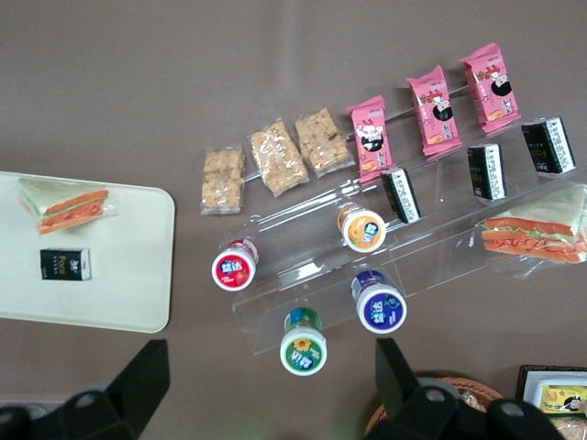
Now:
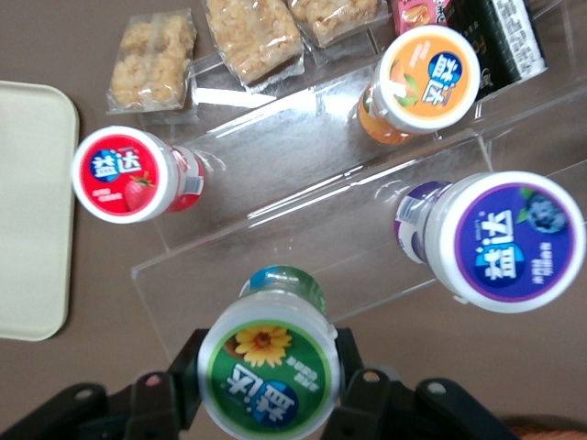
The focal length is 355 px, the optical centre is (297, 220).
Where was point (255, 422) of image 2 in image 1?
[299, 368]
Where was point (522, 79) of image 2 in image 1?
[409, 222]
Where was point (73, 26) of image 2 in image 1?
[170, 150]
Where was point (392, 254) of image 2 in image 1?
[350, 299]
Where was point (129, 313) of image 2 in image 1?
[205, 316]
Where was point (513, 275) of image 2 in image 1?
[382, 321]
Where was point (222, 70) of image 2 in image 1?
[260, 178]
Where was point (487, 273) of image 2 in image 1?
[374, 321]
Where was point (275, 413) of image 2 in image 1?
[305, 365]
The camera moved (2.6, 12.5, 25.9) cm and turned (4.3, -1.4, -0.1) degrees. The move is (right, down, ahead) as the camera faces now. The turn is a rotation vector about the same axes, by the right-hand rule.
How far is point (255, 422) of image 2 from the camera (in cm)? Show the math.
In image 1: (299, 368)
Lens distortion: small
Without the rotation = (299, 368) rotated by (-4.3, 1.4, 0.1) degrees = (308, 400)
Disparity in x = 308 - 255 = 53 px
Pixels from centre = 308 - 297 = 11 px
Depth = (focal length · move right - pixels from centre · move ahead) / disparity = (355 · 2.6 - 11 · 25.9) / 53 = (923 - 284.9) / 53 = 638.1 / 53 = 12.0 cm
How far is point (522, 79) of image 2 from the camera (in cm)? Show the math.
In image 1: (409, 222)
Lens distortion: small
Without the rotation = (409, 222) rotated by (-4.3, 1.4, 0.1) degrees = (419, 249)
Disparity in y = 249 - 79 = 170 px
Pixels from centre = 249 - 220 = 29 px
Depth = (focal length · move down - pixels from centre · move ahead) / disparity = (355 · 12.5 - 29 · 25.9) / 170 = (4437.5 - 751.1) / 170 = 3686.4 / 170 = 21.7 cm
